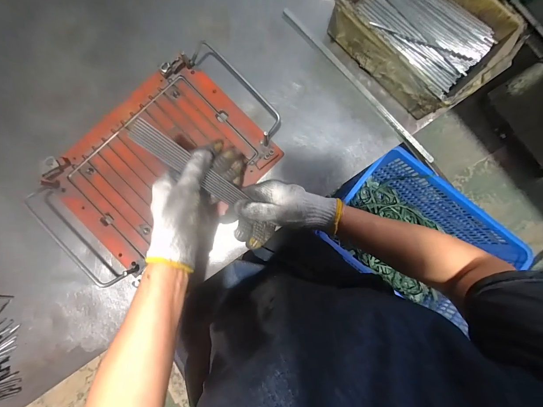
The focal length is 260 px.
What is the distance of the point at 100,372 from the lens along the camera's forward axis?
261 mm

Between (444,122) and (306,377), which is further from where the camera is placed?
(444,122)

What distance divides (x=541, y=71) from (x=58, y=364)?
184.3cm

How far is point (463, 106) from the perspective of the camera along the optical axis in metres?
1.156

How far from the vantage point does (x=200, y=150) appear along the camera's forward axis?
1.045 ft

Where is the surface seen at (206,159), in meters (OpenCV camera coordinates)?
(-0.080, -0.054, 0.315)

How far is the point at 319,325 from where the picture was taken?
0.249 metres

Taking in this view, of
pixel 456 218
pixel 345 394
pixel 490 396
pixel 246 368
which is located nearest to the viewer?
pixel 490 396

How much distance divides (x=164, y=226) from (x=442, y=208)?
3.314ft

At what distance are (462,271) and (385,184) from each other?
827mm

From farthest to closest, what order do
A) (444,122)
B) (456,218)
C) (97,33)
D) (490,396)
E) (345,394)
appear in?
(444,122), (456,218), (97,33), (345,394), (490,396)

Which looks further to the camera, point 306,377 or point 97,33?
point 97,33

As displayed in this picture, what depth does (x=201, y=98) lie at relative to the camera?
0.423m

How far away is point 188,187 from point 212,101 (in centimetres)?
19.4

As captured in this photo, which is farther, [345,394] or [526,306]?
[526,306]

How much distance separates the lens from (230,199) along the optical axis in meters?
0.353

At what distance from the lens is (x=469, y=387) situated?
0.167m

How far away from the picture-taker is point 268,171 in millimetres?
423

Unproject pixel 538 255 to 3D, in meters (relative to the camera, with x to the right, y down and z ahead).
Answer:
(1.149, 0.225, 1.111)

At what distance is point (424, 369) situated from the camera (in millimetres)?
190

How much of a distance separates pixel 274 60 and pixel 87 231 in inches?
16.36

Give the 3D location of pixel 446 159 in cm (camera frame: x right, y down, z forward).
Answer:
(77.6, -19.6, 114.8)

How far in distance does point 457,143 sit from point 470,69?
3.042 ft
